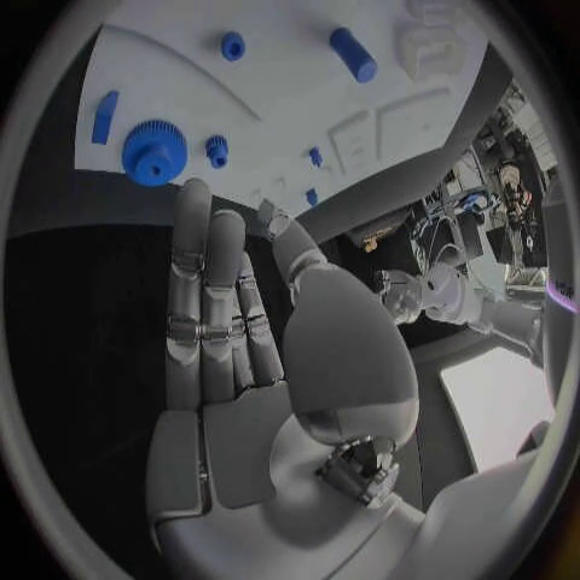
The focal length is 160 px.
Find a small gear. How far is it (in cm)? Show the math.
Location: (218, 151)
Edges: (216, 135), (216, 168)
Span in pixels = 168 - 135 = 33 px
Actual span ~ 2.6 cm
Depth = focal length * actual span / span in pixels = 160 * 2.6 / 33 = 12.6 cm
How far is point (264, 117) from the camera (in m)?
0.12
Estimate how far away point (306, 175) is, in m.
0.23
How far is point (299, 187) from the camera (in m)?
0.26
